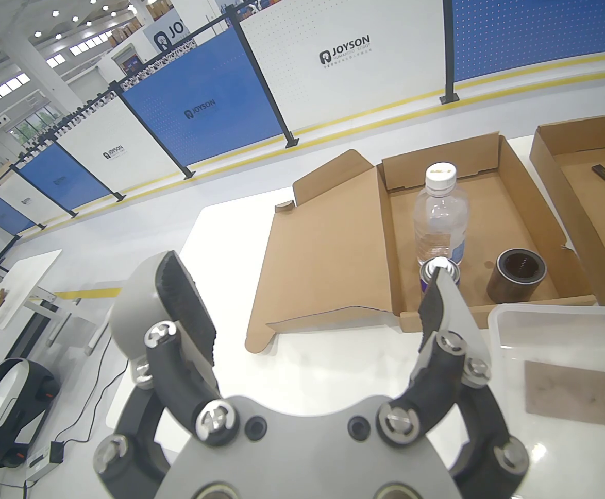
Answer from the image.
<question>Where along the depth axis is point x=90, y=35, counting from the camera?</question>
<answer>3.24m.</answer>
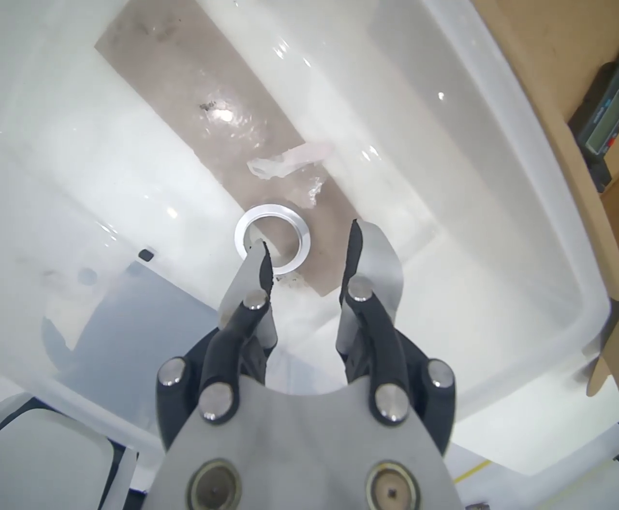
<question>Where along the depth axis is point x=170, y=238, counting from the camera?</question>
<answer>0.16m.</answer>
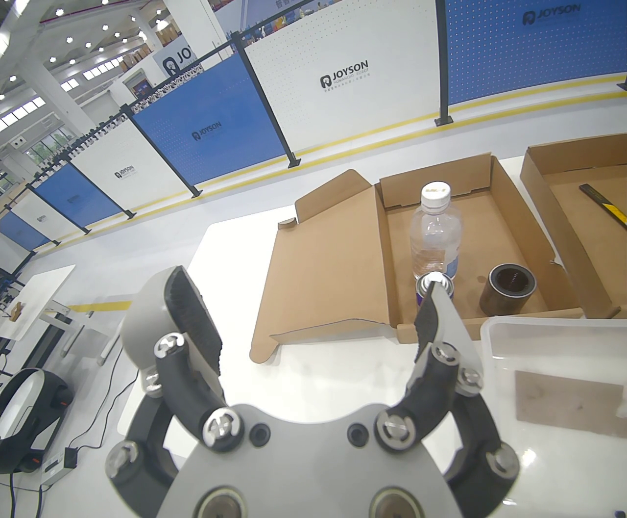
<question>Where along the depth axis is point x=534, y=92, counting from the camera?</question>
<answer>1.74m.</answer>
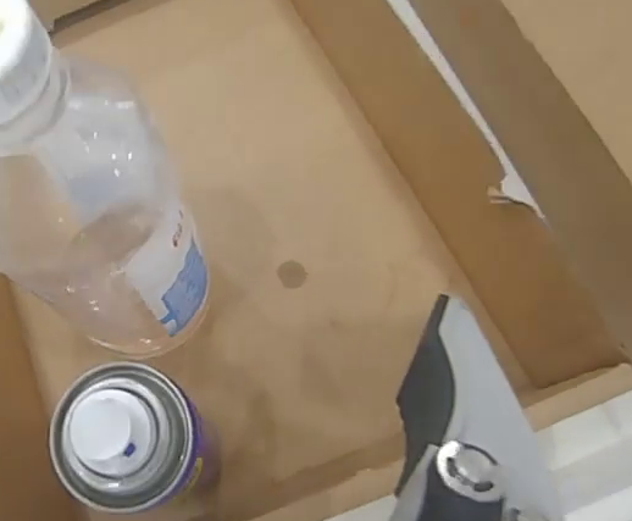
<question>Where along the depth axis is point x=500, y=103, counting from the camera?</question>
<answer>0.29m.</answer>
